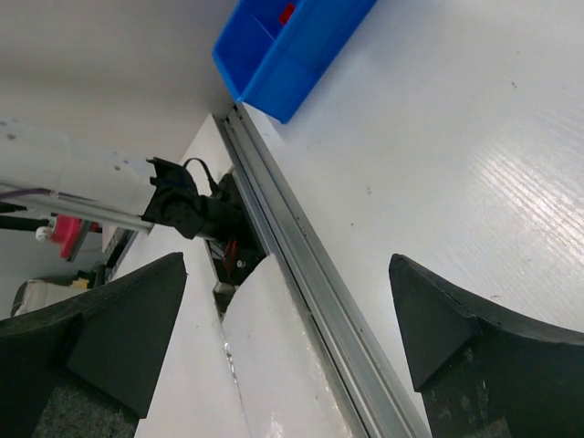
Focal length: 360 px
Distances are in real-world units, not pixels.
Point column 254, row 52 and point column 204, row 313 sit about 17.8 inches from each other.
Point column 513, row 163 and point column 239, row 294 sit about 14.4 inches from each other.
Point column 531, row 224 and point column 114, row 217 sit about 30.2 inches from each other.
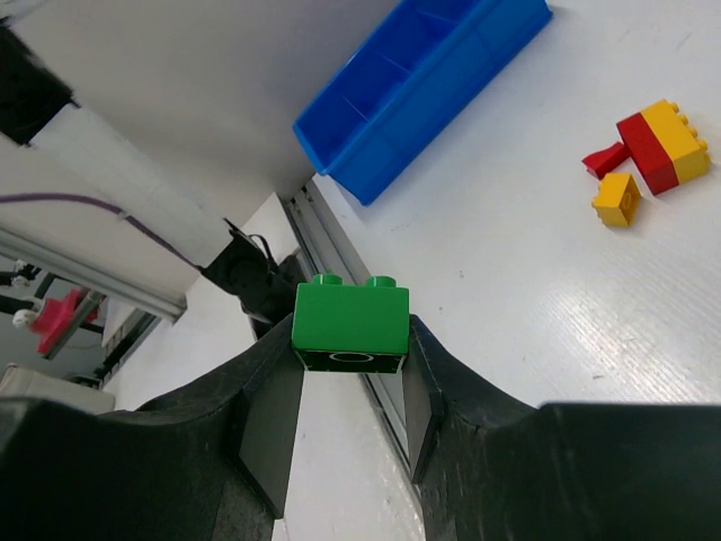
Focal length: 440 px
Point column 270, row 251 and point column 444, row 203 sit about 11.6 inches from each other.
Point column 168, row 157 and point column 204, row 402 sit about 28.9 inches from each other.
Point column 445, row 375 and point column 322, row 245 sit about 22.6 inches from each other.
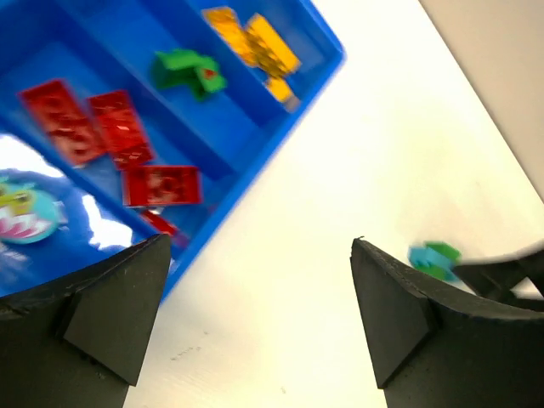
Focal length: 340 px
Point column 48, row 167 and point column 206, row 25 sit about 6.9 inches from each other.
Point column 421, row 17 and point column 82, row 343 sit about 25.7 inches from each other.
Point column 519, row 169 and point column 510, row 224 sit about 5.0 inches from each other.
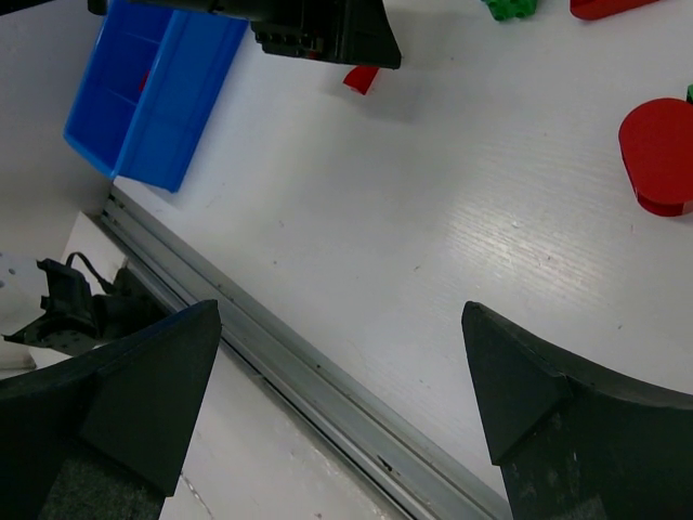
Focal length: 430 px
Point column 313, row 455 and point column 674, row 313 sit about 11.4 inches from each other.
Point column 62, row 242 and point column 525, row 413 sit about 32.1 inches from each other.
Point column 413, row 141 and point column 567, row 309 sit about 7.2 inches from each other.
